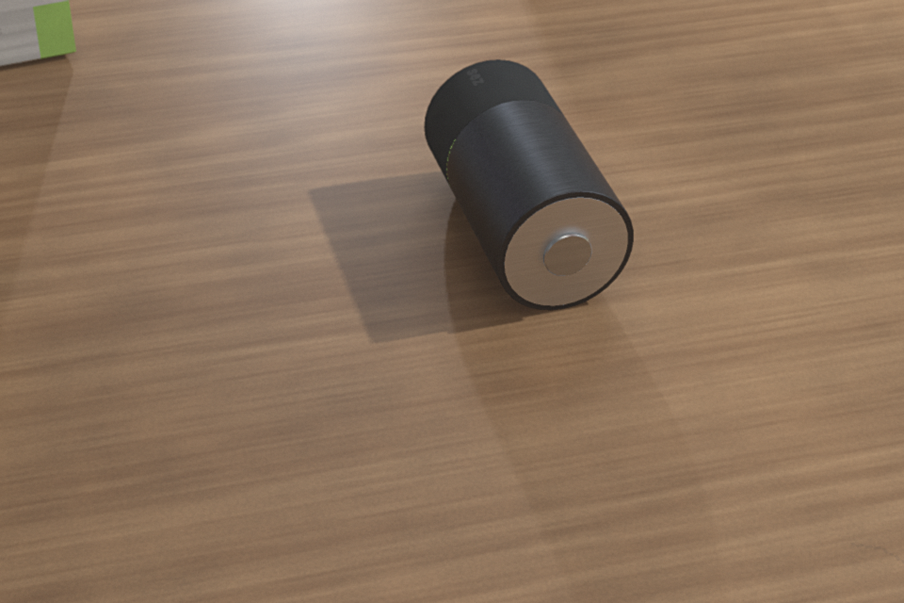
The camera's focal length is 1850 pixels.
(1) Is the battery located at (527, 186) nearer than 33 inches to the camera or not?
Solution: Yes
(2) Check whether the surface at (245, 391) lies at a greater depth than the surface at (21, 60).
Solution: No
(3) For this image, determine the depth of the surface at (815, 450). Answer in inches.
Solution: ~15.5 inches
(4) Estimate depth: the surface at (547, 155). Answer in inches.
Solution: ~16.7 inches
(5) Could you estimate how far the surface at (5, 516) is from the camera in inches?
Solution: ~14.9 inches
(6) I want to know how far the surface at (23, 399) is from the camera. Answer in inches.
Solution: ~16.0 inches
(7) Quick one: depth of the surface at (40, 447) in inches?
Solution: ~15.5 inches
